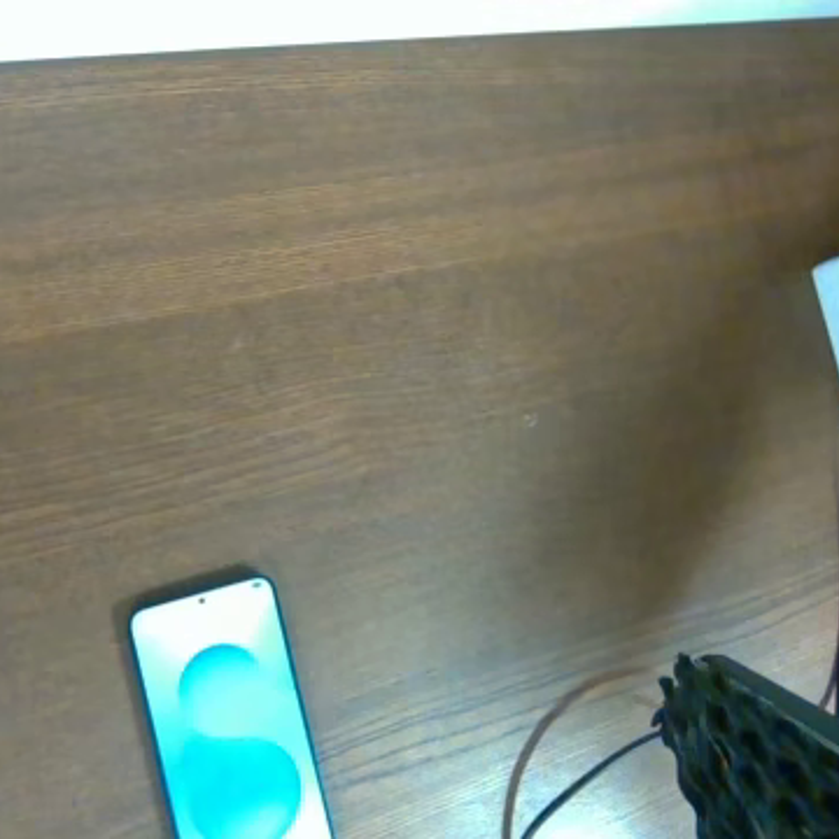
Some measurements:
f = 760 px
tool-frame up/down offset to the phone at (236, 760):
9.5 in down.
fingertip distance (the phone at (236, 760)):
12.2 in.
